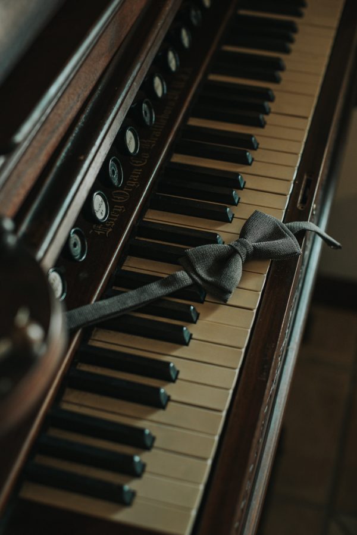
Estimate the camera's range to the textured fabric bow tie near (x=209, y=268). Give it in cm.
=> 92.3 centimetres
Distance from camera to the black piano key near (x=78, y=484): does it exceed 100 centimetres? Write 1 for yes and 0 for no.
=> 0
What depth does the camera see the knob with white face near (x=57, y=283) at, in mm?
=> 875 millimetres
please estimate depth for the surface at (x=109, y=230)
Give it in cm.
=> 94.2 centimetres
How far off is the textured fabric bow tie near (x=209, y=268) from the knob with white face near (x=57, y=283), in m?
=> 0.141 metres
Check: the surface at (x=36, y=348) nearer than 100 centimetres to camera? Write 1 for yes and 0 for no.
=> 1
